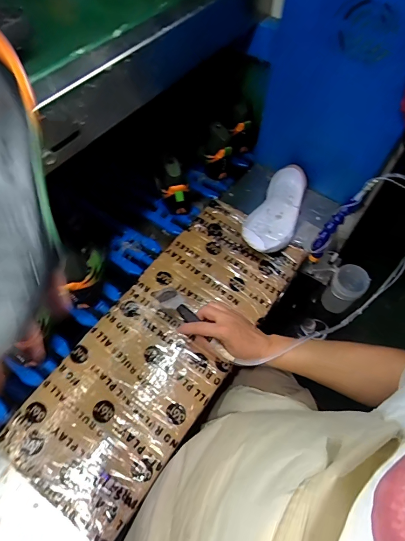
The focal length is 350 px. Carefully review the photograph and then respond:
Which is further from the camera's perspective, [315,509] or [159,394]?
[159,394]

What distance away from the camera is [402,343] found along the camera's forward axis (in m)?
1.566

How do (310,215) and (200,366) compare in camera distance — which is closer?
(200,366)

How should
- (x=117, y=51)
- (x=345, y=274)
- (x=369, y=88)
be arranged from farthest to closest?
1. (x=345, y=274)
2. (x=369, y=88)
3. (x=117, y=51)

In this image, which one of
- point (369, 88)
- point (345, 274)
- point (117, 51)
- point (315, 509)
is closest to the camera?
point (315, 509)

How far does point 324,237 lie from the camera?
2.289ft

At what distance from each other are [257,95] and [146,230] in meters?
0.413

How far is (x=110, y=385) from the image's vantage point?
57.8 centimetres

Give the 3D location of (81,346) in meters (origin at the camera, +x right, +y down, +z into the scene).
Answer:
(-0.210, 0.133, 0.609)

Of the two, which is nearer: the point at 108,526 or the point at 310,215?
the point at 108,526

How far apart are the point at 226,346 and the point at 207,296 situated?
0.135 m

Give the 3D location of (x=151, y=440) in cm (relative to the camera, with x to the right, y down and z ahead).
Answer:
(-7.9, 26.3, 53.9)

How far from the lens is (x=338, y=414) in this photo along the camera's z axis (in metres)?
0.374

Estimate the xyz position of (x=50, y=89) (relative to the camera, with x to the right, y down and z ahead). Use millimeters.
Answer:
(-168, -200, 387)

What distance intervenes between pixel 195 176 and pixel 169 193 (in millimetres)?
166

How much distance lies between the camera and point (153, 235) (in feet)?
2.891

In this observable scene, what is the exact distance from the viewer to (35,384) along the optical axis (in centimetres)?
63.0

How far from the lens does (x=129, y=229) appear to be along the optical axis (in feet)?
2.639

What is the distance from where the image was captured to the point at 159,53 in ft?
2.342

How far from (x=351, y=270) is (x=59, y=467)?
684 millimetres

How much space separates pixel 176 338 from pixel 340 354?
274 millimetres

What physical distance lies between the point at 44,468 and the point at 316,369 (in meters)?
0.428

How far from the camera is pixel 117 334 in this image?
624mm
